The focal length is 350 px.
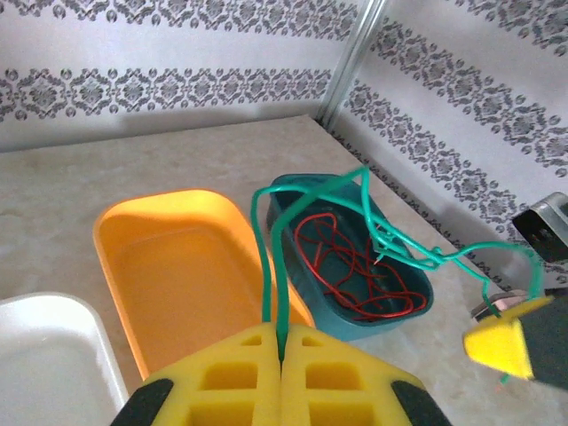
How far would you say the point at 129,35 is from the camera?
1.553ft

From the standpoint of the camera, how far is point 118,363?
0.326 meters

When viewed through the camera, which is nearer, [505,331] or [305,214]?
[505,331]

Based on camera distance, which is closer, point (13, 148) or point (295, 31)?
point (13, 148)

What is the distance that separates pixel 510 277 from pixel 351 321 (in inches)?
17.43

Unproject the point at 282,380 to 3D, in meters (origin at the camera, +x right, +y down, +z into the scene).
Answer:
(0.001, 0.031, 0.065)

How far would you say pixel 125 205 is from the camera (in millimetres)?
381

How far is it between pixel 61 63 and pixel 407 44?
23.16 inches

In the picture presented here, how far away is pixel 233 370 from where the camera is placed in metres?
0.073

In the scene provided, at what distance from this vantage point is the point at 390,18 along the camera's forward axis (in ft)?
2.227

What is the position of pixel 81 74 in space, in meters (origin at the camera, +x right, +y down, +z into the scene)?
(-0.267, -0.193, 0.469)

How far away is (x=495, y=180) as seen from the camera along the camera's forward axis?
2.003 feet

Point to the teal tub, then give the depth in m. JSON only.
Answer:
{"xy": [417, 313], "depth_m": 0.392}

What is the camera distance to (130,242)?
0.409 metres

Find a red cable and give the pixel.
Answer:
(355, 266)

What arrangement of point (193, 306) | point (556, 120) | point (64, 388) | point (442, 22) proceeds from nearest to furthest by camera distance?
point (64, 388) → point (193, 306) → point (556, 120) → point (442, 22)

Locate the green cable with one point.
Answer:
(266,258)

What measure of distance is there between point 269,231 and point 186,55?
30.6cm

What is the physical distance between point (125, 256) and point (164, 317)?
0.087 metres

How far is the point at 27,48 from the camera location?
0.415 meters
